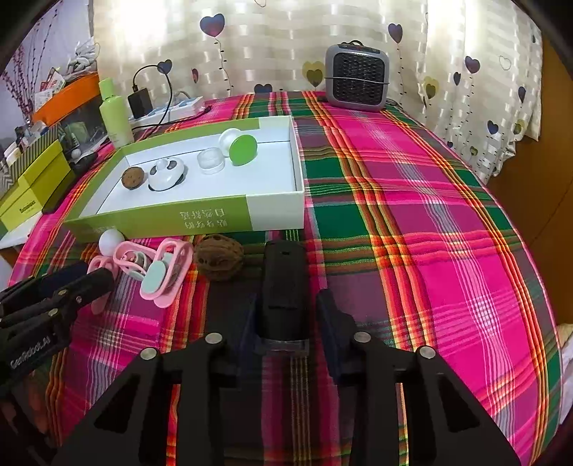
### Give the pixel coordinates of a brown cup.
I don't see the brown cup anywhere in the frame.

### Report the depth value at pixel (x=460, y=340). Answer in a sentence.
From the viewpoint of this photo, pixel (x=460, y=340) is 9.8 cm away.

### Please report the distance between the lens and pixel (x=375, y=375). Answer in a sentence.
From the lens, pixel (x=375, y=375) is about 5.4 cm away.

### Find a green box. Give the pixel, then the depth in centimeters.
(x=201, y=215), 14.6 cm

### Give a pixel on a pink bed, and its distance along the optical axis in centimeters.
I can't tell, because I don't see any pink bed.

